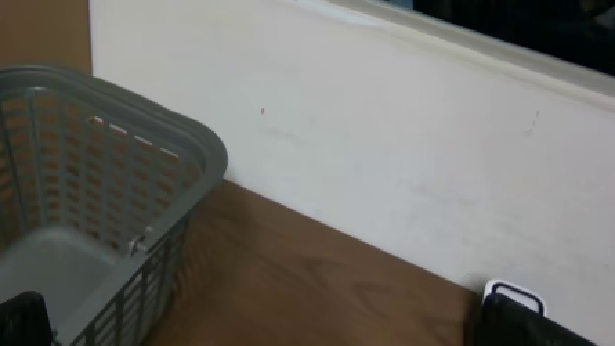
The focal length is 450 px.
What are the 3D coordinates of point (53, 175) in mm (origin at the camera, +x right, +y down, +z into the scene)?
(-339, 3, 563)

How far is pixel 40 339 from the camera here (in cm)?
8.9

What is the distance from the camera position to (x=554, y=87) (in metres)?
0.571

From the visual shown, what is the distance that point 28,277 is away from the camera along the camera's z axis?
0.558m

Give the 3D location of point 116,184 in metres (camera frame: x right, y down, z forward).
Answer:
(-0.239, 0.015, 0.540)

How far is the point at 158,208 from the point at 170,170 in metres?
0.066

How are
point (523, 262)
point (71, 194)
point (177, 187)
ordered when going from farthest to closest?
point (523, 262) → point (71, 194) → point (177, 187)

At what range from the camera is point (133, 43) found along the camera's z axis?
2.364 feet

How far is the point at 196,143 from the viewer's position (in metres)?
0.449

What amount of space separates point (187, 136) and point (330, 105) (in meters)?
0.276

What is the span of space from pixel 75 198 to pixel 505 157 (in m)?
0.588

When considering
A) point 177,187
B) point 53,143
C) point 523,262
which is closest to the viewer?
point 177,187

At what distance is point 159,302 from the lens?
494 millimetres

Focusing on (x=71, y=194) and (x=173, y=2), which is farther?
(x=173, y=2)

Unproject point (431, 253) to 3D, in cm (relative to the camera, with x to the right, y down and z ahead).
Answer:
(20.0, 13.2, 76.3)

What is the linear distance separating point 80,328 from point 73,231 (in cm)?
38.0

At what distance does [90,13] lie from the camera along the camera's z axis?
2.293 ft

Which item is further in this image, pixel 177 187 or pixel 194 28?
pixel 194 28

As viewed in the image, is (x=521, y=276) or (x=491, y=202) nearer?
(x=491, y=202)

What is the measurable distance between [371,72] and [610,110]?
0.932ft

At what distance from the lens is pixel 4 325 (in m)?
0.077

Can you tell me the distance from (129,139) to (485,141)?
0.463 meters

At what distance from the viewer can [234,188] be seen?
0.812 m
